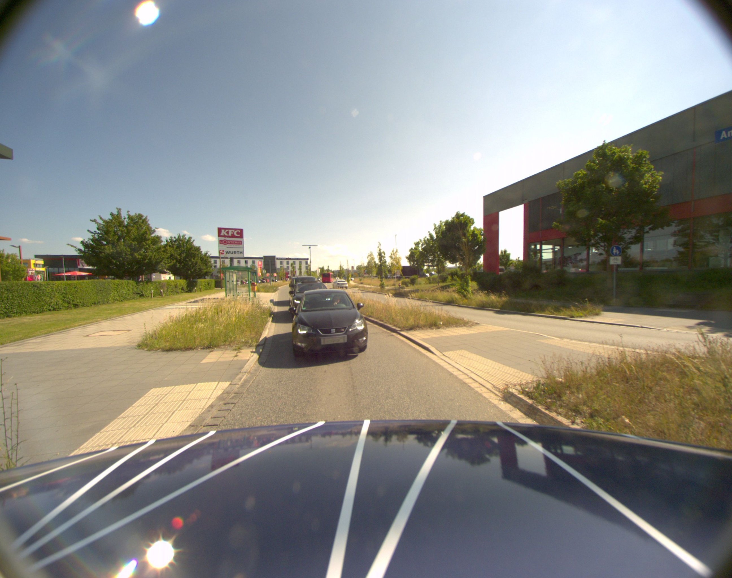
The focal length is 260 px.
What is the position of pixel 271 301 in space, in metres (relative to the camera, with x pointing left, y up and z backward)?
(7.62, -0.73, -20.38)

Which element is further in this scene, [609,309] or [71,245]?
[71,245]

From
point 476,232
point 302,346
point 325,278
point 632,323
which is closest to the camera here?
point 302,346

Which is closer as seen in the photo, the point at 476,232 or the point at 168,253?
the point at 168,253

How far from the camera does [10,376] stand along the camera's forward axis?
15.7 feet

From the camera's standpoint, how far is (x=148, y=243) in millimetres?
18673

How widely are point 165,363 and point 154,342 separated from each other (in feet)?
4.92

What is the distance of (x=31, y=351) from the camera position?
20.8ft

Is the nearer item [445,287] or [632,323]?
[632,323]

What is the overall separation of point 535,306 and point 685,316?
4927 mm

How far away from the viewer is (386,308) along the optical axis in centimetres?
1034

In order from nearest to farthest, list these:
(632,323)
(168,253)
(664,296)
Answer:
1. (632,323)
2. (664,296)
3. (168,253)

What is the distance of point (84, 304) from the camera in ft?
44.8

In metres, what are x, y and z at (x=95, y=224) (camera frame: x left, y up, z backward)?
(19.62, 4.84, -18.52)

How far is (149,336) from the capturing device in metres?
7.89

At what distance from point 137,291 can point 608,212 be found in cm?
3179

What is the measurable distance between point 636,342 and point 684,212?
1879 cm

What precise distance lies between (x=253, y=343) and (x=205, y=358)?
1357mm

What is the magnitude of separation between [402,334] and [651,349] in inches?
229

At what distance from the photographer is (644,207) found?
45.6 ft

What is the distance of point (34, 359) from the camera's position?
576 centimetres

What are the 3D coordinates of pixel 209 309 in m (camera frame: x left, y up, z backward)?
(5.73, -0.64, -9.30)

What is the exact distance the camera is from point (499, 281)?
21.8 m
